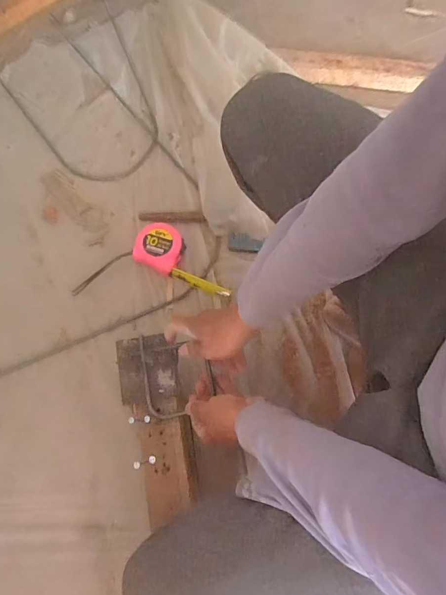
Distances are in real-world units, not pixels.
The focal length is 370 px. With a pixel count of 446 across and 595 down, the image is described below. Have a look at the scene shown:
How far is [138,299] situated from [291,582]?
0.48 meters

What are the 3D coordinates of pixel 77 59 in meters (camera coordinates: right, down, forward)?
(-0.328, -0.536, 0.856)

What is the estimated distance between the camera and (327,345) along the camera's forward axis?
2.061 ft

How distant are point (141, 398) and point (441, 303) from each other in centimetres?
37.9

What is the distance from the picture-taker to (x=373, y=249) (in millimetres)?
341

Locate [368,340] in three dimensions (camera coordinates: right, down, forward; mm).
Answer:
(157, 47, 400)

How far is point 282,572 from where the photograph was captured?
30.4 cm

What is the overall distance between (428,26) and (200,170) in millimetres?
736

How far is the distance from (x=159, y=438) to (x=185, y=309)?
23.0 centimetres

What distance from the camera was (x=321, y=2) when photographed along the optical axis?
1.03 meters

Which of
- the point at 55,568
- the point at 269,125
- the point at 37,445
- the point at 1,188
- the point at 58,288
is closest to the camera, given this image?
the point at 269,125

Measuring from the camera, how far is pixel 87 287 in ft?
2.15

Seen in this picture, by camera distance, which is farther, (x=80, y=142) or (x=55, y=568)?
(x=80, y=142)

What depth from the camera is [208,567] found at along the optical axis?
1.059ft

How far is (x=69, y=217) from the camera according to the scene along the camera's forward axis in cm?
73.5

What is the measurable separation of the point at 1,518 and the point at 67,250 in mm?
450

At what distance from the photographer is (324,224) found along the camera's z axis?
0.34m

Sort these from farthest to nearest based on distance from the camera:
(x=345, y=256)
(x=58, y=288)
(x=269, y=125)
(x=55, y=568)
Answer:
(x=58, y=288), (x=55, y=568), (x=269, y=125), (x=345, y=256)

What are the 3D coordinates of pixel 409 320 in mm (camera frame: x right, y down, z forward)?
(182, 23, 364)

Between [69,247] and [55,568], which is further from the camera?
[69,247]

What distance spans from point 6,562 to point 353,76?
1.09m

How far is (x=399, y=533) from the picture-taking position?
0.24 m

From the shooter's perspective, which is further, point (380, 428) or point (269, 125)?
point (269, 125)
